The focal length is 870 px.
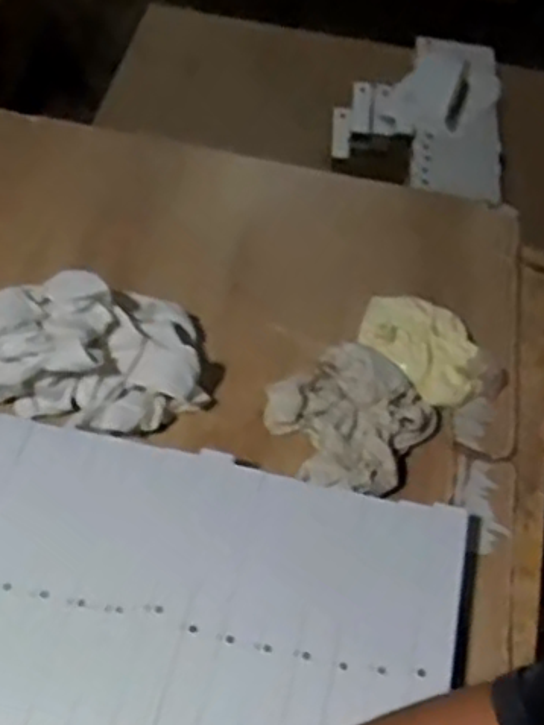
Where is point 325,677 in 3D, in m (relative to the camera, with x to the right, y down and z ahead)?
(0.035, 0.205, 0.544)

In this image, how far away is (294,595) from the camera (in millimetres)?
578

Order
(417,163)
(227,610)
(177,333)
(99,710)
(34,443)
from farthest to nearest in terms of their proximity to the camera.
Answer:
(417,163), (177,333), (34,443), (227,610), (99,710)

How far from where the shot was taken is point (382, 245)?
91.7cm

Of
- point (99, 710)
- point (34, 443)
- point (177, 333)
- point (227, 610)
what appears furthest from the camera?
point (177, 333)

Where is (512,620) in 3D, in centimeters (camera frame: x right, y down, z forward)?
(18.4, 19.6, 63.7)

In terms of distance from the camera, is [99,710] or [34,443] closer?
[99,710]

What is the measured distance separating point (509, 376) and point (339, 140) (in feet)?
4.677

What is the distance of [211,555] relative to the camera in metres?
0.596

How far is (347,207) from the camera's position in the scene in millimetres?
945

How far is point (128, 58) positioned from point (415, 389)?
175.7 centimetres

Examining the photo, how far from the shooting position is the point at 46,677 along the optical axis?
53.2 cm

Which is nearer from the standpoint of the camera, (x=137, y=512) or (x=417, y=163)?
(x=137, y=512)

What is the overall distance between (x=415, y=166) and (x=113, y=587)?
5.252ft

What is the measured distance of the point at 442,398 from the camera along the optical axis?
757mm

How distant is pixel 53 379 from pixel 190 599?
223 mm

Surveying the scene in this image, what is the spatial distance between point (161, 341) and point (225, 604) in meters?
0.248

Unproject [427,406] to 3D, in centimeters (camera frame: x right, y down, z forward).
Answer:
(13.3, 3.8, 74.0)

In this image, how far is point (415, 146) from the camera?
1995 millimetres

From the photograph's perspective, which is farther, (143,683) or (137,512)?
(137,512)

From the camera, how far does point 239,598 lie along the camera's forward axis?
0.576 meters

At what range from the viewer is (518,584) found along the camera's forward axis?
659 millimetres

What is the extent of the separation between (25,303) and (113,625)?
0.279 meters
